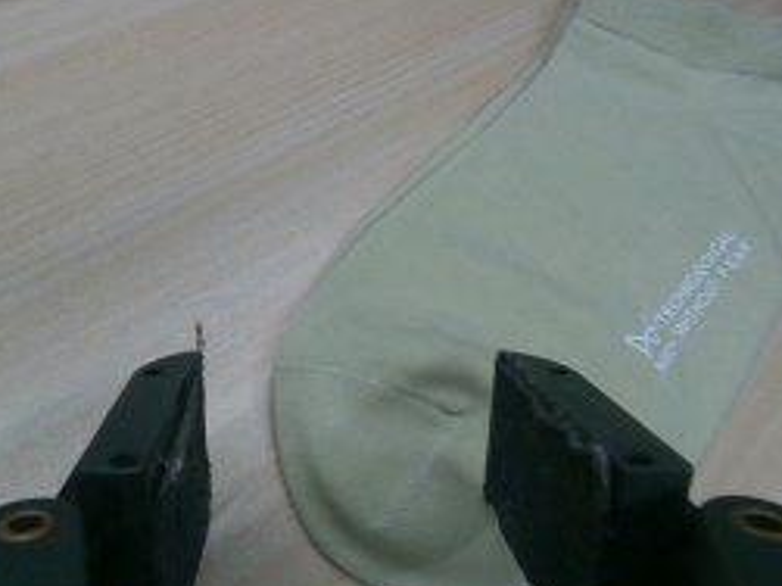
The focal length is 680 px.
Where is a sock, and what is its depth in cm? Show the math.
Pixel: (584, 241)
Endpoints: (434, 160), (718, 427)
Size in the image = sqrt((718 - 434)^2 + (427 - 160)^2) = 390 px
True size: about 8.4 cm
Depth = focal length * true size / size in the image = 680 * 8.4 / 390 = 14.6 cm
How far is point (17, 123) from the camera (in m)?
0.143
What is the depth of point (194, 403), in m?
0.090
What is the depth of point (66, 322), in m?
0.124
